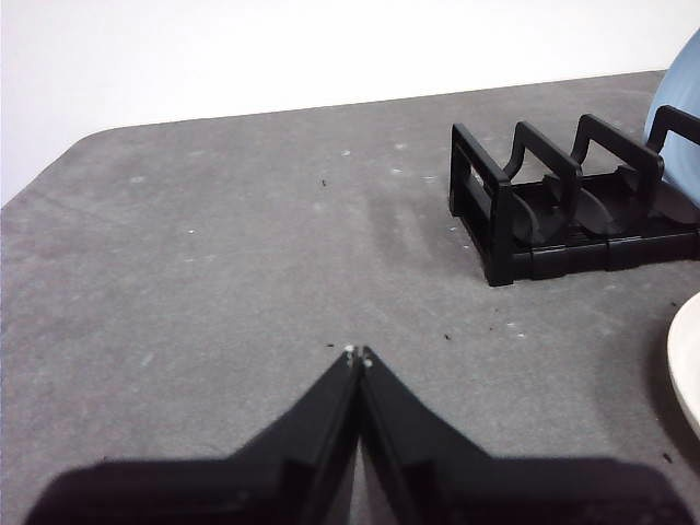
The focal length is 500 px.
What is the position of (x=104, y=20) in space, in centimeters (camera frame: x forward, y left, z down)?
(66.0, 33.6, -32.2)

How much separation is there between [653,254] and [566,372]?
13.3 cm

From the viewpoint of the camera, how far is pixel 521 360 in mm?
285

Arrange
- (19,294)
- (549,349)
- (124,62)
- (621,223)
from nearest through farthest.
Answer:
1. (549,349)
2. (621,223)
3. (19,294)
4. (124,62)

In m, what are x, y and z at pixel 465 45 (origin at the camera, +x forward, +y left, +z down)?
(0.714, -0.153, -0.312)

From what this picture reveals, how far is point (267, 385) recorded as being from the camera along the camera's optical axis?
28.4 centimetres

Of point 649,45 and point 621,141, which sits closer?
point 621,141

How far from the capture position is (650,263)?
349 mm

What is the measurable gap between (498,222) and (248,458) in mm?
274

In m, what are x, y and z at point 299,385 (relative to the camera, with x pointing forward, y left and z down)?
(0.282, 0.034, 0.069)

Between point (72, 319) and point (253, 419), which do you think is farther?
point (72, 319)

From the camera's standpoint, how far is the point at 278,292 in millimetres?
357

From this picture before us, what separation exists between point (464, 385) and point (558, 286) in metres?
0.115

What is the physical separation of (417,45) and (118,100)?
1.421ft

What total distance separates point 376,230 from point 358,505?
0.243 meters

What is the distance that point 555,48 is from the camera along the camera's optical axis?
0.726 meters

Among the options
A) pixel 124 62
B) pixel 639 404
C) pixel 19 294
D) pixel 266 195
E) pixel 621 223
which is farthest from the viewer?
pixel 124 62

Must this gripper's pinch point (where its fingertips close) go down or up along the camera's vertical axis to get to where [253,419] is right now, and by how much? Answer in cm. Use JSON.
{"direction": "down", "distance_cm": 5.6}

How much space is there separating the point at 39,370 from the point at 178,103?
1.690ft

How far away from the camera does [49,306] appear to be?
0.364 meters

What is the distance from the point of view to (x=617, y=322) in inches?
11.98

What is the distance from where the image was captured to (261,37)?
2.258ft

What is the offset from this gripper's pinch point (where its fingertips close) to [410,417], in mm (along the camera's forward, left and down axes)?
(-42, -10, 1)

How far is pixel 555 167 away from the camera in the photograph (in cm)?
34.3

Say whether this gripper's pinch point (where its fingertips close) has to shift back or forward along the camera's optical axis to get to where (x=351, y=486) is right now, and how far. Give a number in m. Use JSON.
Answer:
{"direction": "back", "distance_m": 0.018}

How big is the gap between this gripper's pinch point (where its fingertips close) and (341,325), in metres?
0.190

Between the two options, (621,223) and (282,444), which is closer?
(282,444)
